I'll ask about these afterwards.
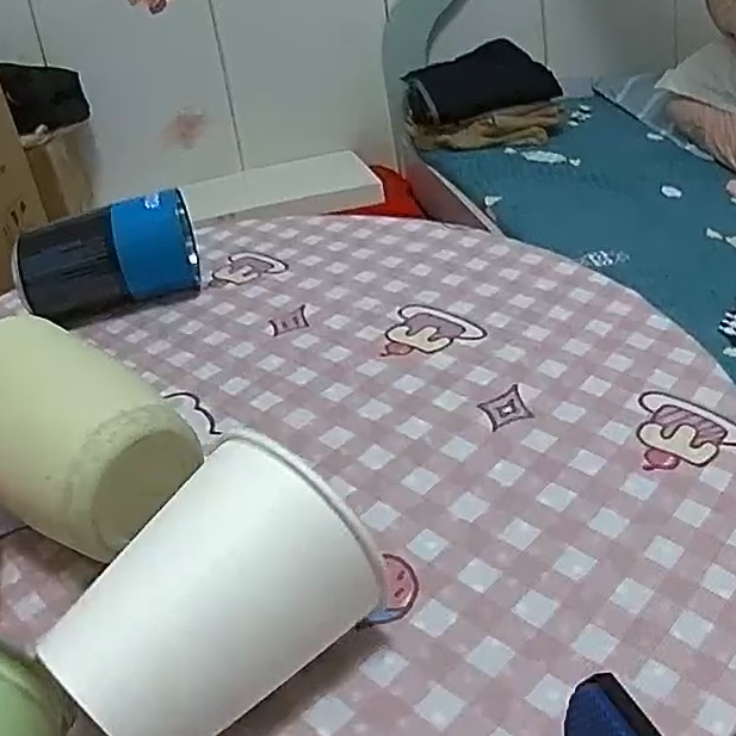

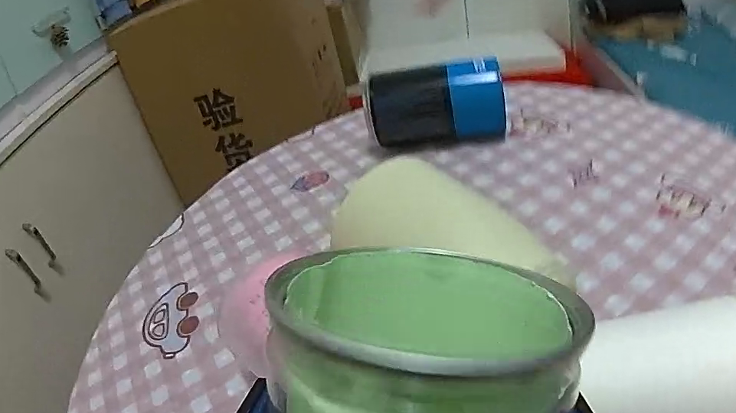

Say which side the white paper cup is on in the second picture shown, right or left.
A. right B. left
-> A. right
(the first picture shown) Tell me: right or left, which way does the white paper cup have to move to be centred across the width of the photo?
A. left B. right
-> B. right
